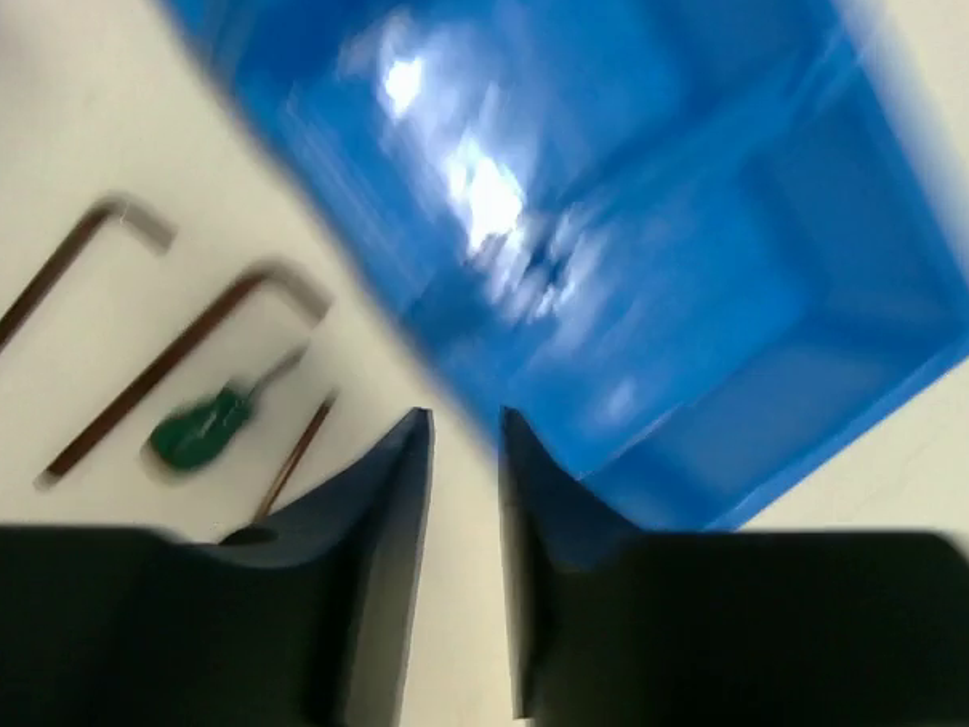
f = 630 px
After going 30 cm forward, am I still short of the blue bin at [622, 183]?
no

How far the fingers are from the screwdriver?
23.1 cm

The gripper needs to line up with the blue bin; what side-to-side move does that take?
right 5.8 cm

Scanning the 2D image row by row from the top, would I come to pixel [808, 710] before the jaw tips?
no

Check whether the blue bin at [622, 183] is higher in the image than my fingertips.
yes

